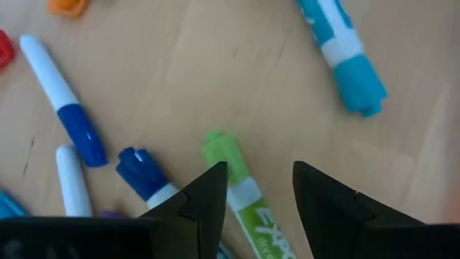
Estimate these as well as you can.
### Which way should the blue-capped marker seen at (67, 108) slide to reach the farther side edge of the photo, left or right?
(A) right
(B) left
(A)

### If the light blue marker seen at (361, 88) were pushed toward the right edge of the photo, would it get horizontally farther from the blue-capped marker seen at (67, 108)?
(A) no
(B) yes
(B)

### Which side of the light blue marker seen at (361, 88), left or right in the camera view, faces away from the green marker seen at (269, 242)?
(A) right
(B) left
(A)

